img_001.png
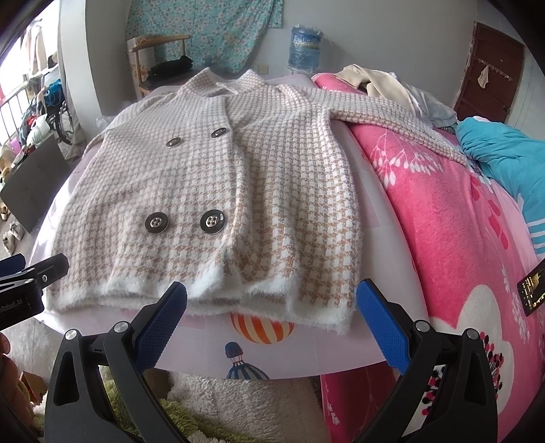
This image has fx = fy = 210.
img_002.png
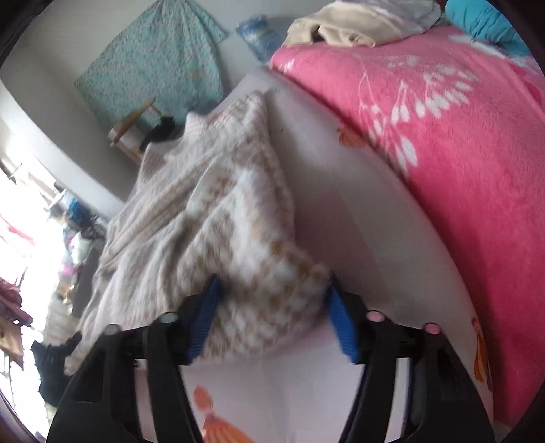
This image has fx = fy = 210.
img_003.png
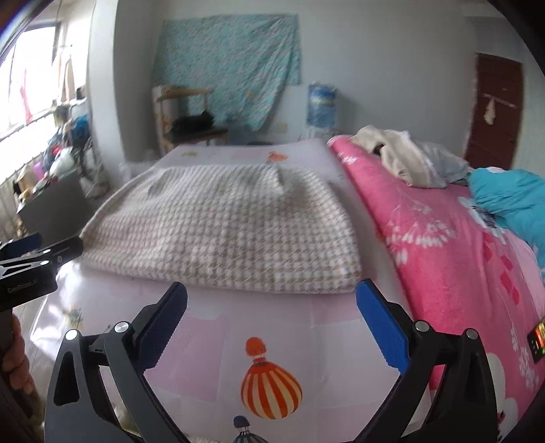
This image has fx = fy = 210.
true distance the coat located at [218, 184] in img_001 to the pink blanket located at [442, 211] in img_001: 31.3 cm
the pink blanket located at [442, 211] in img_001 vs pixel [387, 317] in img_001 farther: the pink blanket located at [442, 211] in img_001
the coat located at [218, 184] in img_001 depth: 24.5 cm
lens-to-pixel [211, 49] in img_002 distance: 121.4 cm
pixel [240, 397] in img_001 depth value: 13.7 cm
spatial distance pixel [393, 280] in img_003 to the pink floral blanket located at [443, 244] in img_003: 13.0 cm
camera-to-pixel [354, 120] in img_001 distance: 38.1 cm
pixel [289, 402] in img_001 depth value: 13.9 cm
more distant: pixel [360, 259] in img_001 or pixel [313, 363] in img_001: pixel [360, 259] in img_001
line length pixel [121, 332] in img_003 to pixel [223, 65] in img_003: 204.2 cm
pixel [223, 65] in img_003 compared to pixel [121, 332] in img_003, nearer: pixel [121, 332] in img_003
